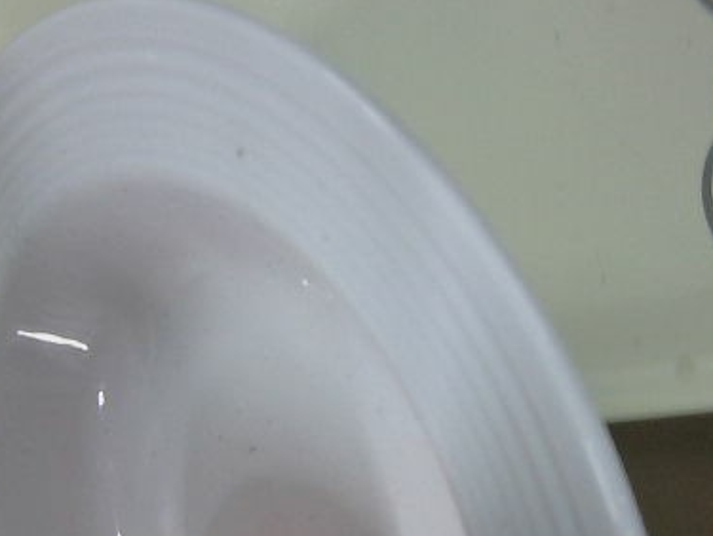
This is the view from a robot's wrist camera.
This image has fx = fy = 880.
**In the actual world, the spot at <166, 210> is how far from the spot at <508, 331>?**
8.1 cm

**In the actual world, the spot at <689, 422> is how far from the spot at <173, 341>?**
12.1 cm

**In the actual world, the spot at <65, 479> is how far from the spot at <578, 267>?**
13.7 cm

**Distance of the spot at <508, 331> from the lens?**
11.8 cm

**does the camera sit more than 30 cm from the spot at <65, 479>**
No

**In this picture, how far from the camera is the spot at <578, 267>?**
21.3 cm

